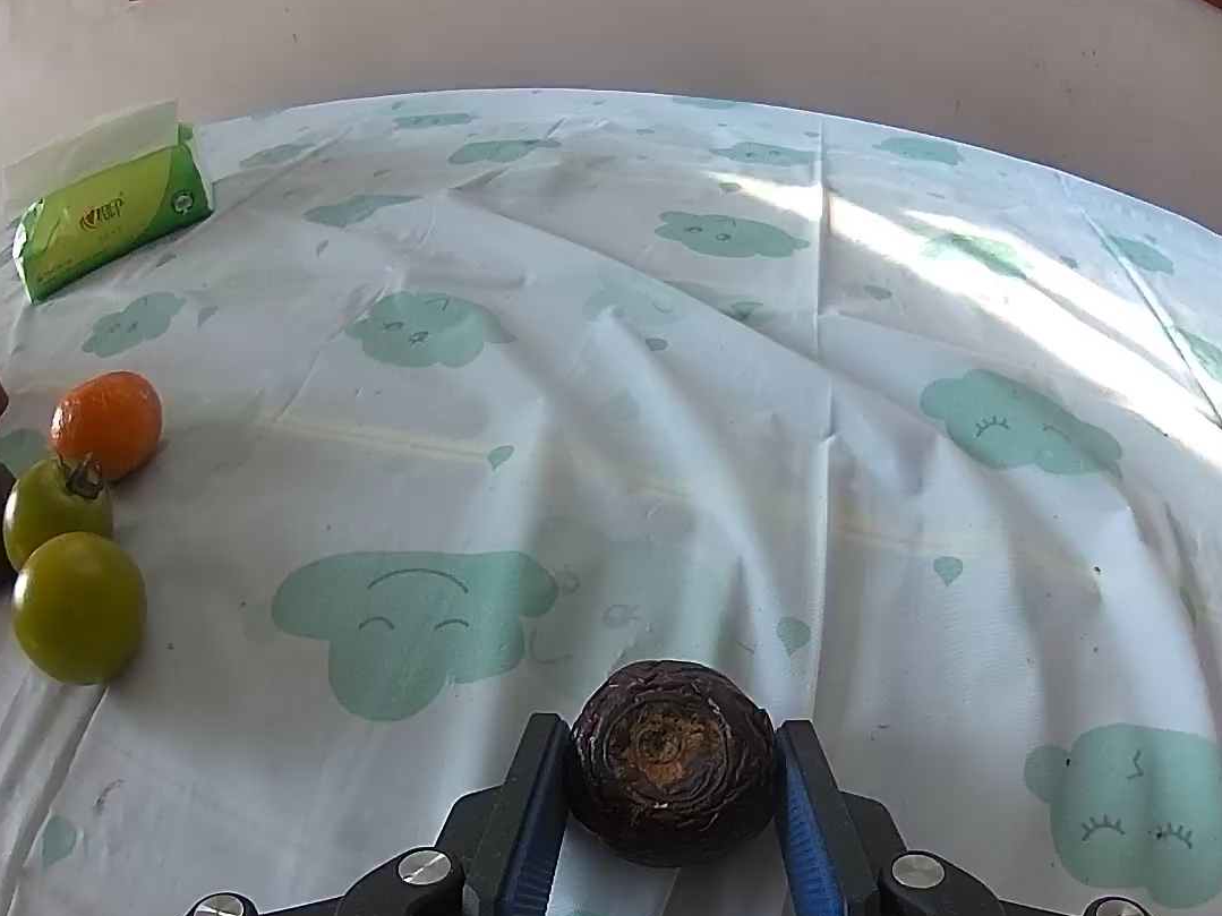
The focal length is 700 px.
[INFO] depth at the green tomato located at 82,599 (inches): 4
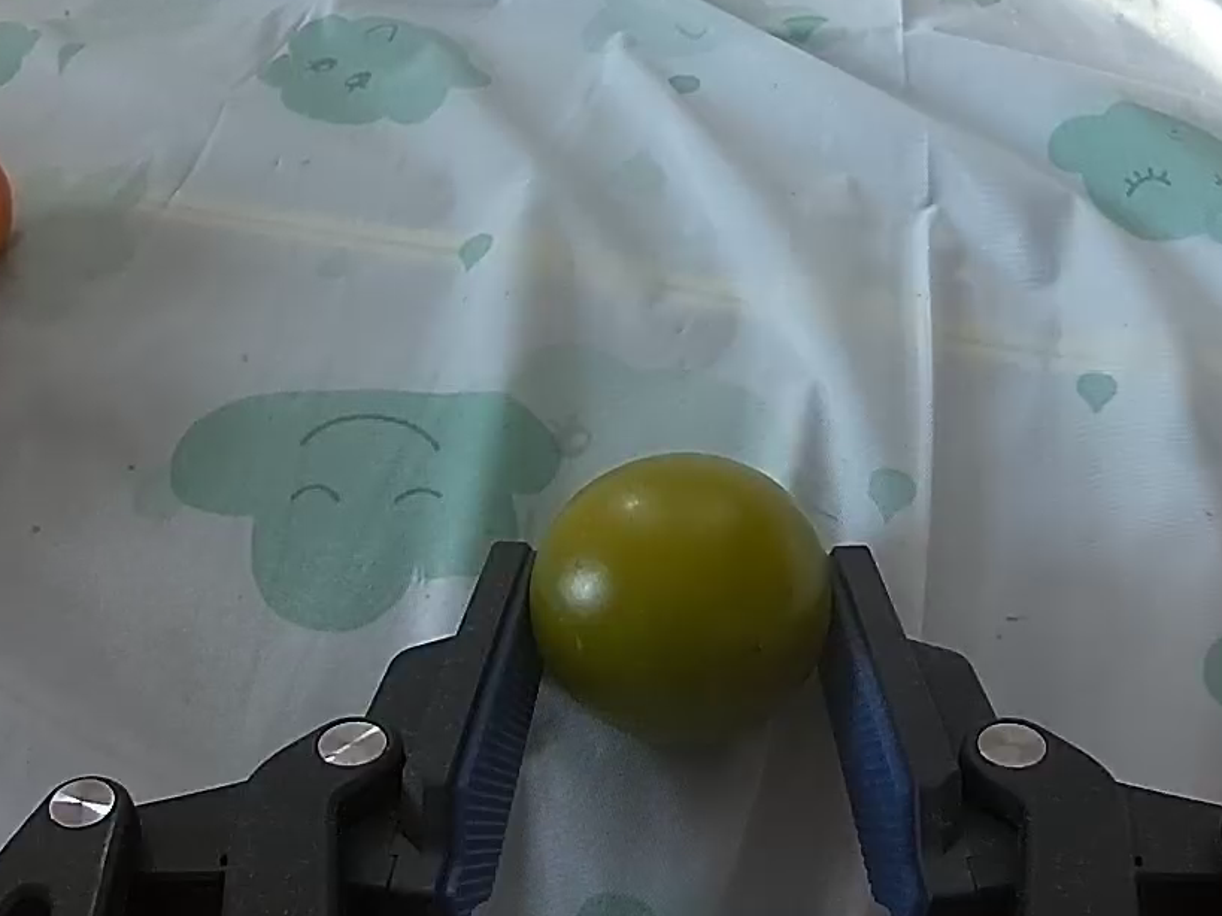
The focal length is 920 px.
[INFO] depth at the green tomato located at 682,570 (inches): 4
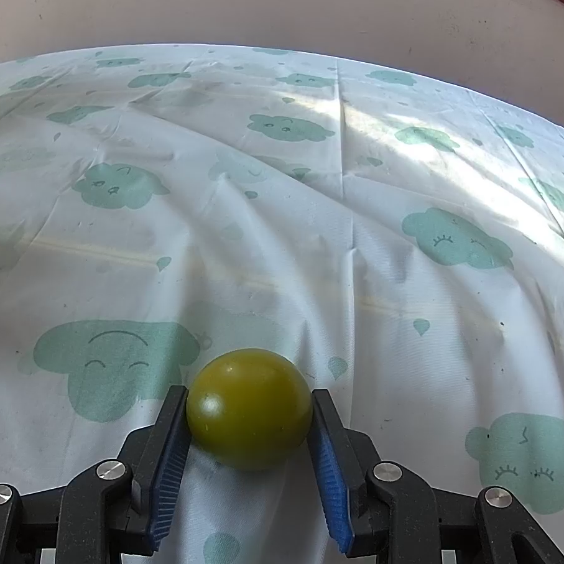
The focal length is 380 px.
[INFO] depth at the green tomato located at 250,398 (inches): 4
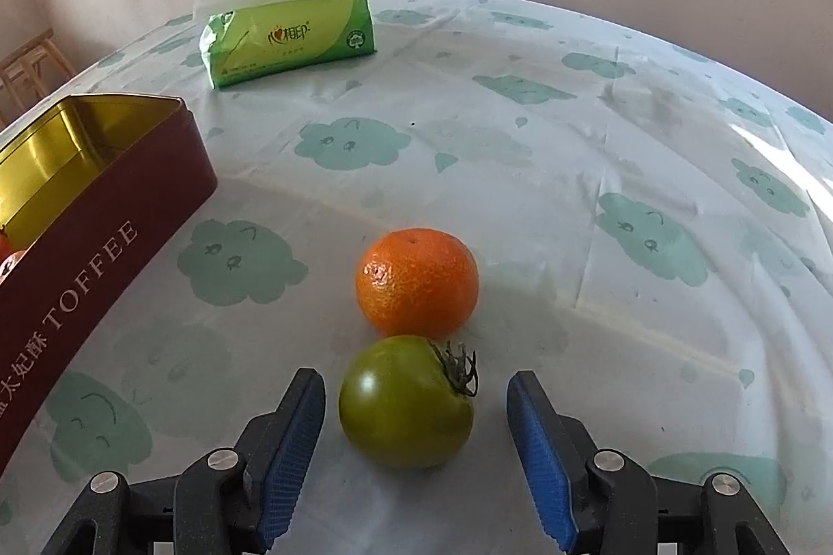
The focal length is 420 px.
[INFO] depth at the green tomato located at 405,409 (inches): 4
